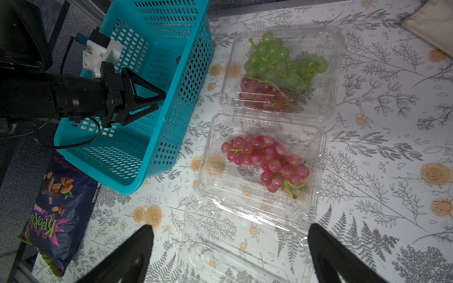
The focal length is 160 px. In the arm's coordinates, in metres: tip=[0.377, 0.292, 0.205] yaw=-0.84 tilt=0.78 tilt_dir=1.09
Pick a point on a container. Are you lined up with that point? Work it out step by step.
Container: pixel (246, 229)
Spot straight below the gripper: (266, 203)
Offset right in the picture ≈ -0.037 m
Offset up in the picture ≈ -0.041 m
Picture right, in the arm's axes = (cos(yaw), sin(yaw)) = (cos(-0.84), sin(-0.84)) = (0.667, -0.745)
Picture up, in the arm's axes = (-sin(yaw), cos(yaw)) = (0.745, 0.667)
Move = offset right × picture right + offset up × picture up = -0.037 × (0.667, -0.745) + (-0.041) × (0.745, 0.667) = (-0.055, 0.000) m
New position = tip + move = (0.377, 0.292) + (-0.055, 0.000) = (0.322, 0.292) m
Length of the move = √((-0.055)² + 0.000²) = 0.055 m
Lined up (within 0.02 m)? 0.055 ≥ 0.02, so no
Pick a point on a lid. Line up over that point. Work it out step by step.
Lid: pixel (287, 83)
Spot straight below the gripper: (266, 203)
Offset right in the picture ≈ 0.047 m
Offset up in the picture ≈ 0.173 m
Picture right, in the arm's axes = (cos(yaw), sin(yaw)) = (cos(-0.84), sin(-0.84)) = (0.667, -0.745)
Picture up, in the arm's axes = (-sin(yaw), cos(yaw)) = (0.745, 0.667)
Move = offset right × picture right + offset up × picture up = 0.047 × (0.667, -0.745) + 0.173 × (0.745, 0.667) = (0.160, 0.080) m
New position = tip + move = (0.377, 0.292) + (0.160, 0.080) = (0.537, 0.372) m
Length of the move = √(0.160² + 0.080²) = 0.179 m
Already lined up (within 0.02 m)? 0.179 ≥ 0.02, so no
